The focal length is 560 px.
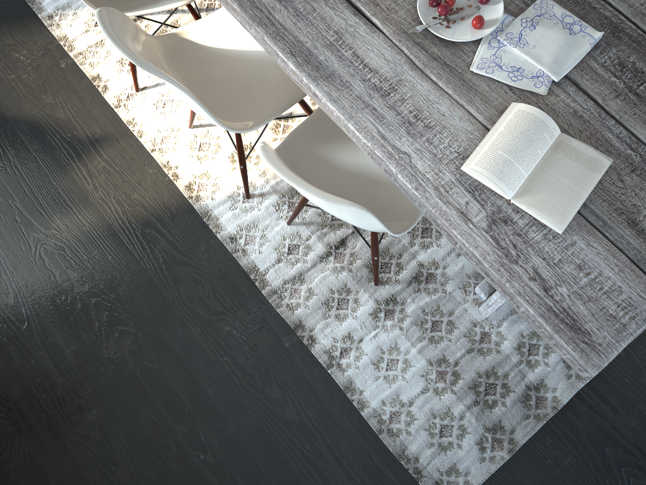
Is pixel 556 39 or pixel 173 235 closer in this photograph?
pixel 556 39

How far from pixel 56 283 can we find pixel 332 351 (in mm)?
1026

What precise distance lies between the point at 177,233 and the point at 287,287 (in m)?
0.46

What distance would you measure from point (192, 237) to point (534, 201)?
1.27 meters

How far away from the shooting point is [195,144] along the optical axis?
2165 mm

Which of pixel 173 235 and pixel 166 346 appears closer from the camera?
pixel 166 346

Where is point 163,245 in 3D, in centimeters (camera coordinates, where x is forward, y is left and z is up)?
(204, 58, -1)

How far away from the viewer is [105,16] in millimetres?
1404

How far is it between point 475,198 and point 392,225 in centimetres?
37

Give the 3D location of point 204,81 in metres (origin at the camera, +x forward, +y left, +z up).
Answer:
(1.77, 0.38, 0.51)

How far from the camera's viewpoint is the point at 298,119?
7.14 ft

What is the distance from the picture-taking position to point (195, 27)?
5.94ft

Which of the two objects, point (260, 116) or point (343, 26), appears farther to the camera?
point (260, 116)

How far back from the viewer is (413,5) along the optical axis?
4.49 feet

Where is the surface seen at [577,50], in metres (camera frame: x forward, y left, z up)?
(1.30, -0.59, 0.44)

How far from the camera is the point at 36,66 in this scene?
2322 millimetres

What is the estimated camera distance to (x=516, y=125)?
1.21 m

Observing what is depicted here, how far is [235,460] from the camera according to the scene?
1795 mm

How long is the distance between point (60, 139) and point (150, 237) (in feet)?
1.90

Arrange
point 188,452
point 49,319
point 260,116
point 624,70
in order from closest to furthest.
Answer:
1. point 624,70
2. point 260,116
3. point 188,452
4. point 49,319

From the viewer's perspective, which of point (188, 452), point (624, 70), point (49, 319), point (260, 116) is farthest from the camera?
point (49, 319)

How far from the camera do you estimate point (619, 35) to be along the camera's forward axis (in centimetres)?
131

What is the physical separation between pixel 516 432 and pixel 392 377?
42 centimetres
